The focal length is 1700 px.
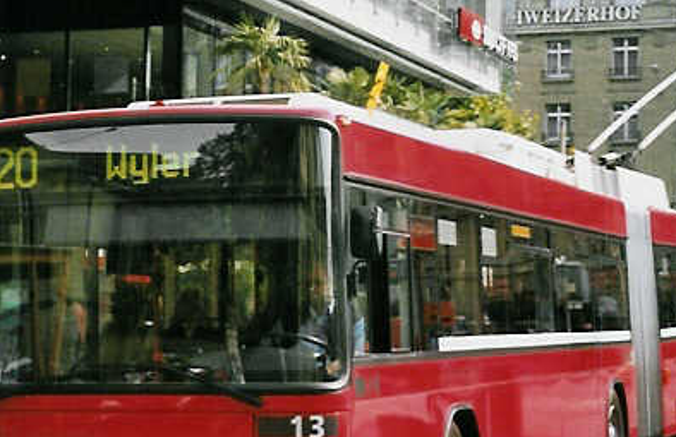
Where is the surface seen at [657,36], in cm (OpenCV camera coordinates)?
(1077, -614, 5764)

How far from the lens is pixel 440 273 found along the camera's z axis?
11238 millimetres

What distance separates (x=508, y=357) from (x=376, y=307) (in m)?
2.97

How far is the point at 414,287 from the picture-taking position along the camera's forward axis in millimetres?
10676

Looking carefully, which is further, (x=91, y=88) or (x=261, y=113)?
(x=91, y=88)

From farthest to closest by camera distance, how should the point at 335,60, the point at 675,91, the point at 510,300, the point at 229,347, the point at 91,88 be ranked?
1. the point at 675,91
2. the point at 335,60
3. the point at 91,88
4. the point at 510,300
5. the point at 229,347

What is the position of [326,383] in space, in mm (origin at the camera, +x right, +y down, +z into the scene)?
(-62, 892, 9288)

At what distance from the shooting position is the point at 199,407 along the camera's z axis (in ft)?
30.5

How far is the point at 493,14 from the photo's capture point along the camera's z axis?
45.9 meters

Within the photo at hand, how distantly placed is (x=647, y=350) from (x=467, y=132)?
19.1 feet

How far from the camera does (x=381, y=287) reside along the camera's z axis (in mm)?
9960

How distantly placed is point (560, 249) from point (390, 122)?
4245 mm

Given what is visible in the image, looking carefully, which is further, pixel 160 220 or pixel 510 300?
pixel 510 300

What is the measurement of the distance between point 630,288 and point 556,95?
45202 millimetres

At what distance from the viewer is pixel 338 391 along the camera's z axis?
30.5 ft

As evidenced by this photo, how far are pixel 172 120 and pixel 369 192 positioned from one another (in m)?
1.23

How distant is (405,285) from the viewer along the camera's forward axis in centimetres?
1049

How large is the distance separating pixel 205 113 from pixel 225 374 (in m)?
1.49

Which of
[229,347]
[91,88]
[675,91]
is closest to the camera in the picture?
[229,347]

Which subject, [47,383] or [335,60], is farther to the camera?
[335,60]

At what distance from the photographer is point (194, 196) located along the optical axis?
9455 mm

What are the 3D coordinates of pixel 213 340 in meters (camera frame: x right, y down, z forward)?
(-0.68, 0.67, 9.33)

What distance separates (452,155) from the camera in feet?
38.8
